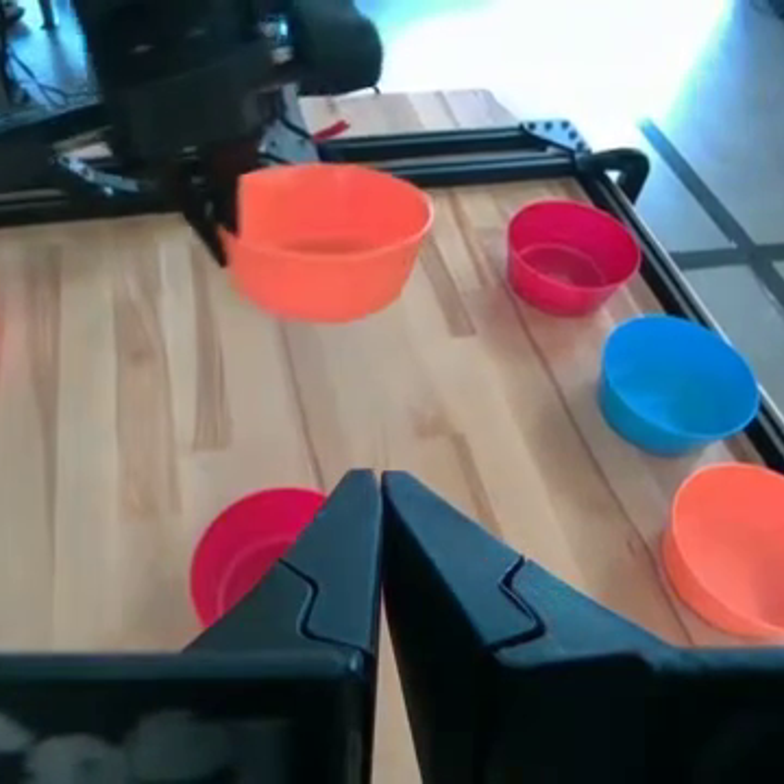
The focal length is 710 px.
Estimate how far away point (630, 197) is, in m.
0.769
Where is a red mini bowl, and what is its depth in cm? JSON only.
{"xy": [255, 530], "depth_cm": 47.6}
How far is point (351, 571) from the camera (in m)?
0.074
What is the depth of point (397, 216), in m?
0.402
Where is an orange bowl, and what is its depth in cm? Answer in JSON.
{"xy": [758, 556], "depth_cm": 49.2}
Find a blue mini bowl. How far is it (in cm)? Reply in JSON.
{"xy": [676, 390], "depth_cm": 58.1}
